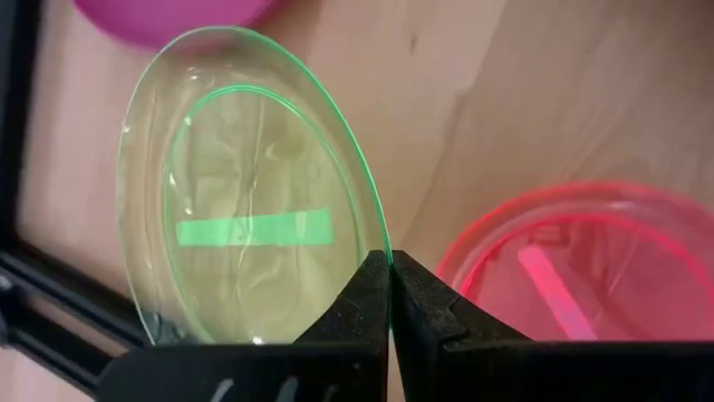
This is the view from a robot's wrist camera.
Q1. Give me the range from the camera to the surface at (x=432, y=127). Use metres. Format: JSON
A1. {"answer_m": 0.191}

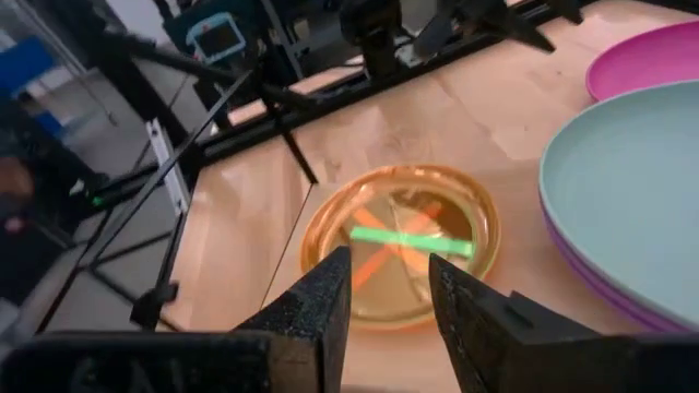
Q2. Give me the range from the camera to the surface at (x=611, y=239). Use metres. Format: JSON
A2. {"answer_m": 0.203}

